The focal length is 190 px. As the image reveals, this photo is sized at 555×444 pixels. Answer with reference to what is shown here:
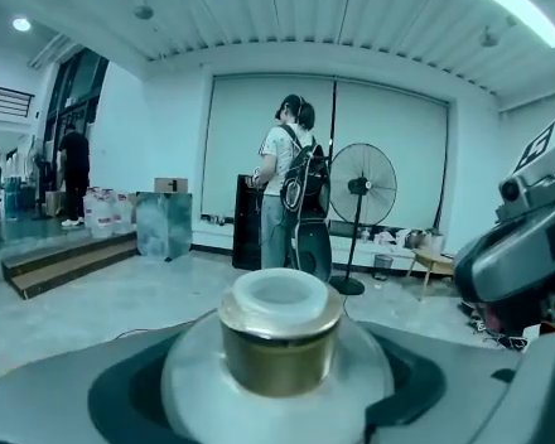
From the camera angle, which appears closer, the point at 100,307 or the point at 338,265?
the point at 100,307

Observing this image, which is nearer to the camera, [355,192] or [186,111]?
[355,192]

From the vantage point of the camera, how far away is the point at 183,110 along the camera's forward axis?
2.362 m

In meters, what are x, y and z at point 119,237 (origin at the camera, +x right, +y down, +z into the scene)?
(-2.143, 0.205, 2.120)

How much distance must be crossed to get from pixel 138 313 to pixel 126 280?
0.595 m

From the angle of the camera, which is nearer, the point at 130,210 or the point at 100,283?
the point at 100,283

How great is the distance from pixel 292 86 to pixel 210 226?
89.41 inches

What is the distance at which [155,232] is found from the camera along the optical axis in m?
2.021

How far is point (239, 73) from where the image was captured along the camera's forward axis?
2.351 m

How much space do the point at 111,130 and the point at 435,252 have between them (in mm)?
5222

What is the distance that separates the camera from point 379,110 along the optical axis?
7.390ft

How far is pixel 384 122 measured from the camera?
2.272m

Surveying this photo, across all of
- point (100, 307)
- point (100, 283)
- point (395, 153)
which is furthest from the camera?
point (395, 153)

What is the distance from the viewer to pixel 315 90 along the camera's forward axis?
230.3cm

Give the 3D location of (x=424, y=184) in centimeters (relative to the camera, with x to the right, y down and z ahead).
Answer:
(209.0, -53.7, 232.5)

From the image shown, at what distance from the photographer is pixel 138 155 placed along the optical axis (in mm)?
2529

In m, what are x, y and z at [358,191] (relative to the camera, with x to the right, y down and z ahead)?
(0.765, -0.292, 1.712)

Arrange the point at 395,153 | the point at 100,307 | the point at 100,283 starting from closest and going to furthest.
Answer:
the point at 100,307 < the point at 100,283 < the point at 395,153

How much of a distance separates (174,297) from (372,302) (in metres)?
1.778

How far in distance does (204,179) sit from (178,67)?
1.855 meters

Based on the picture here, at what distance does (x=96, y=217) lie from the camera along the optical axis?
1889 mm

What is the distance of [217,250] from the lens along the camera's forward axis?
2.557 metres

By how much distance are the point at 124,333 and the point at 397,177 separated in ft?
10.692
